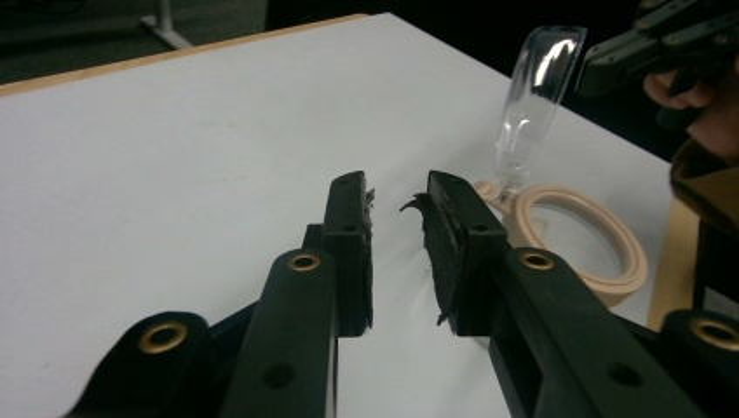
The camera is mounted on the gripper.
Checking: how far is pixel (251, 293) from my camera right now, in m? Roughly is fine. 0.24 m
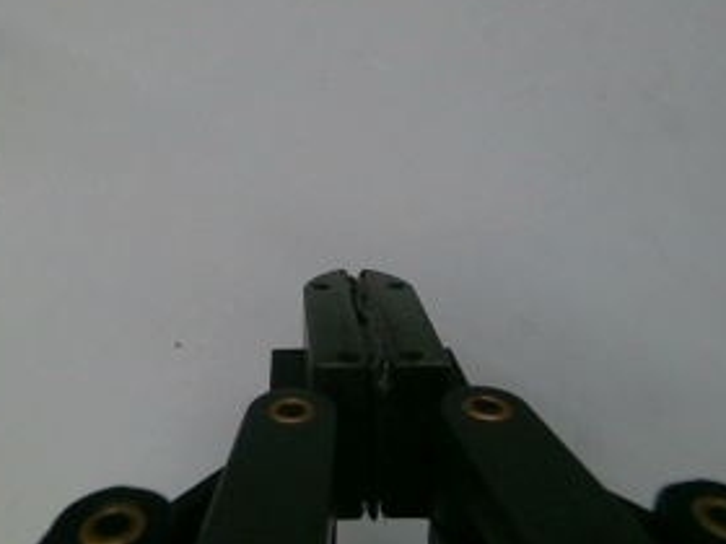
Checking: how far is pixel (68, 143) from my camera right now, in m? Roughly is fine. 0.19 m
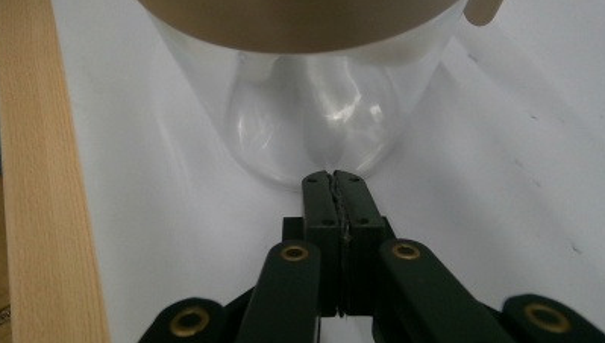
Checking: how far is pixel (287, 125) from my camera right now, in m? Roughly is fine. 0.14 m
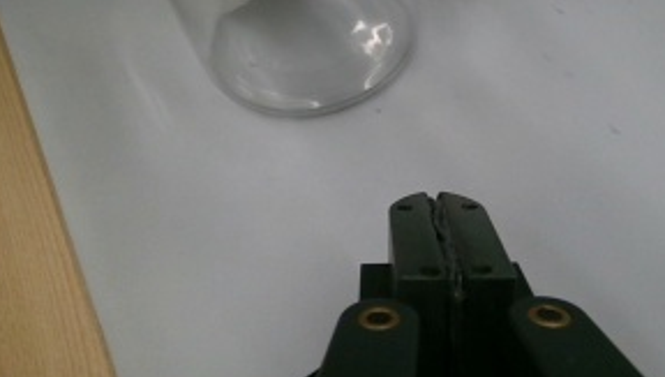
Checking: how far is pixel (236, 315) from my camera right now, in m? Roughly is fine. 0.14 m
